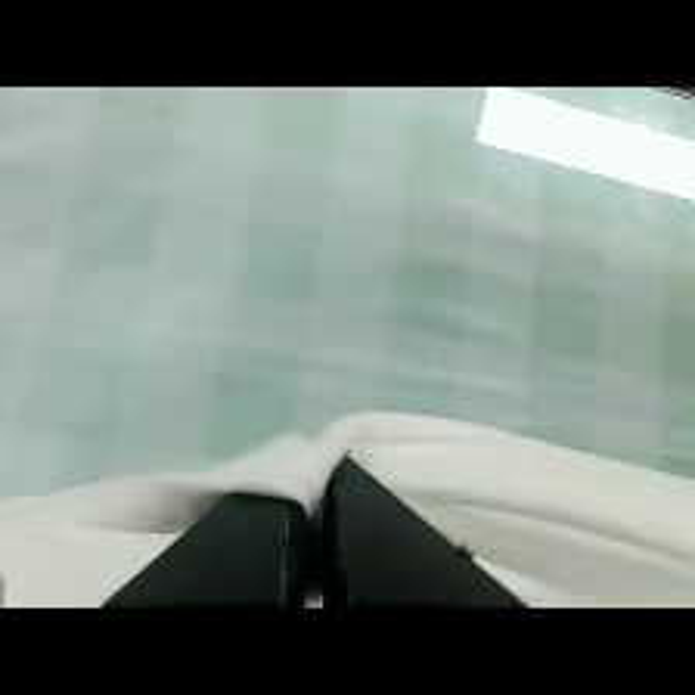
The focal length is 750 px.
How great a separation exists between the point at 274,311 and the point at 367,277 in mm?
50

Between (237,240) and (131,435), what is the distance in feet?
0.337

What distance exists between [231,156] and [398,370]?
130 millimetres

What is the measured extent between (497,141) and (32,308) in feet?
0.816

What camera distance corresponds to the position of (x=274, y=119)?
1.198ft

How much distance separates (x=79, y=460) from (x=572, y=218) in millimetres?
278

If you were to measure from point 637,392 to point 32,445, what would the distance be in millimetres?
298

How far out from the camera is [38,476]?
30.7 cm

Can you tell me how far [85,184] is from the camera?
336mm

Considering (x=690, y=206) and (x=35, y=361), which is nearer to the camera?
(x=35, y=361)

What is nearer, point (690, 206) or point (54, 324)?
point (54, 324)

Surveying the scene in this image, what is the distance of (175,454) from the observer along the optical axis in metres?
0.324

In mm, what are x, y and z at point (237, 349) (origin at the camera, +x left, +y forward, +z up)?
(39, 340, 5)

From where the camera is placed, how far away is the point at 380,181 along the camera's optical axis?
1.231 ft

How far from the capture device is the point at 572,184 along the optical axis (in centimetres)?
40.4

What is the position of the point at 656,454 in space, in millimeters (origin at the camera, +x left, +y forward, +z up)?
(-172, 386, -49)

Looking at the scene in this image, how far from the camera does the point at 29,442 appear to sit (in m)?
0.309

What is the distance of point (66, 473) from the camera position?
31.0 centimetres

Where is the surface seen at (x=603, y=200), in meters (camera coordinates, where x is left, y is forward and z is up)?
(-0.153, 0.408, 0.088)

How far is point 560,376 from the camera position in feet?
1.248
